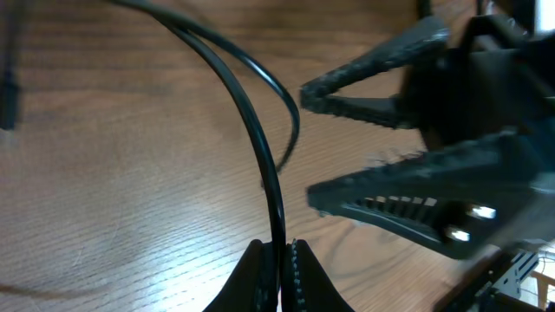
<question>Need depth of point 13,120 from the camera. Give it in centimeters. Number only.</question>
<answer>18.8</answer>
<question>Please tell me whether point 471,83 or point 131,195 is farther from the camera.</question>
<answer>point 131,195</answer>
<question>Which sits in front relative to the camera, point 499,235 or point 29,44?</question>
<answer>point 499,235</answer>
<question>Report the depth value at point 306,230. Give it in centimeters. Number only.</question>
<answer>30.5</answer>
